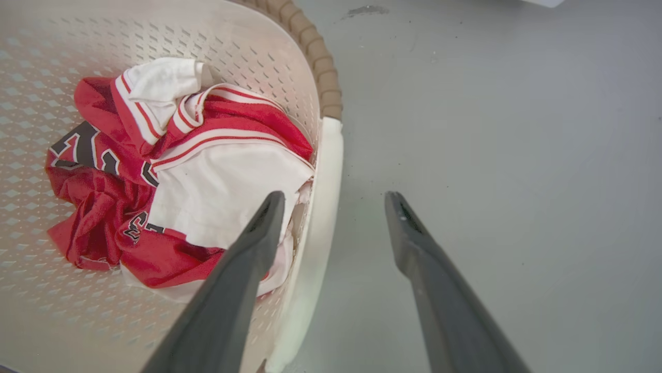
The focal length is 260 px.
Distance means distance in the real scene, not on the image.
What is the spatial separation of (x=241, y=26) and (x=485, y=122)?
0.252 m

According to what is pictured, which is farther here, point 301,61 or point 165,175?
point 165,175

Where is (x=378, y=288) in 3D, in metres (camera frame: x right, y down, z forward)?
(0.053, 0.111, 0.271)

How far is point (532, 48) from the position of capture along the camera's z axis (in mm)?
269

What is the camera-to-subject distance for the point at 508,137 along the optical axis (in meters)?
0.270

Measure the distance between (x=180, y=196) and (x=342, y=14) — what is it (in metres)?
0.255

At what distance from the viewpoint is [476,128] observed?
0.892ft

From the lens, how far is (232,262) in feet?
0.260

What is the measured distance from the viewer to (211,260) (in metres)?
0.228

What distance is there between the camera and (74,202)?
0.840ft

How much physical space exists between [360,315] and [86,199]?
11.87 inches

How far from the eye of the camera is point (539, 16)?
26.9 centimetres

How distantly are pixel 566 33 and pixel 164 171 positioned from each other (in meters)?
0.442

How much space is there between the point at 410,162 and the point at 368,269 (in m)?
0.123

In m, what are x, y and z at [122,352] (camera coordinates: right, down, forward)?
(-0.142, 0.116, 0.169)

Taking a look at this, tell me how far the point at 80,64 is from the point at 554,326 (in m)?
0.548

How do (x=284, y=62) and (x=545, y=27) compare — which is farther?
(x=545, y=27)

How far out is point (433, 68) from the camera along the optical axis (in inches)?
10.85

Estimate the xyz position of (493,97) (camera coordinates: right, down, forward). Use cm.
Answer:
(17.8, -9.3, 27.1)

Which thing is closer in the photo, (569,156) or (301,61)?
(301,61)

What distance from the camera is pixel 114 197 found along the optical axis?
0.250 metres
